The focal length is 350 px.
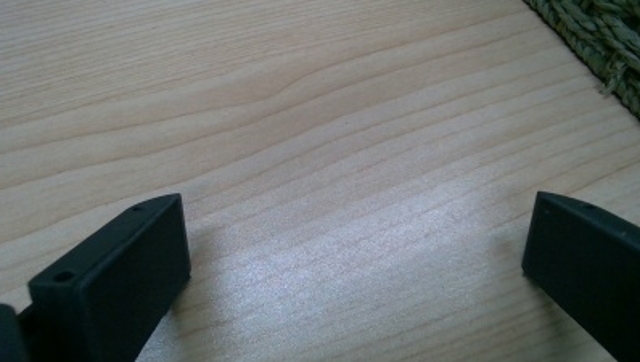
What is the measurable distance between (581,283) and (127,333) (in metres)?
0.09

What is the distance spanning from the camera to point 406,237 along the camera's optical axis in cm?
10.4

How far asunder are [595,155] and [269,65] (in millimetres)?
117

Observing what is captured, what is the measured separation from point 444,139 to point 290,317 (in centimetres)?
7.6

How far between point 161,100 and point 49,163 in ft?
0.14

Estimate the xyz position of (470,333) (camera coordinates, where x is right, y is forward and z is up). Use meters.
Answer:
(0.040, 0.092, -0.041)

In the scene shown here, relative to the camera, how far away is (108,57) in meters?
0.14

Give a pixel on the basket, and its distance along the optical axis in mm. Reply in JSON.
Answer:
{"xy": [613, 41], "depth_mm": 123}

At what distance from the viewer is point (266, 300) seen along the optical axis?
97mm

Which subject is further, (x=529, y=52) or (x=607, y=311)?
(x=529, y=52)

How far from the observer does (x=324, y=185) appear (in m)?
0.11

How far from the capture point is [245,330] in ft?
0.31

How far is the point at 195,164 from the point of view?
0.379 feet

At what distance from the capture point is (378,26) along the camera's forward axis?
0.14 metres

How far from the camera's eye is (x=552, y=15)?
5.41 inches

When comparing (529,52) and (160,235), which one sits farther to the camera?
(529,52)

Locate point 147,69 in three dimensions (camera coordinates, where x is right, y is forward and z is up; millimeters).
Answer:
(-66, 133, 43)

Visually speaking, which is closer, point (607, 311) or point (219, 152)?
point (607, 311)
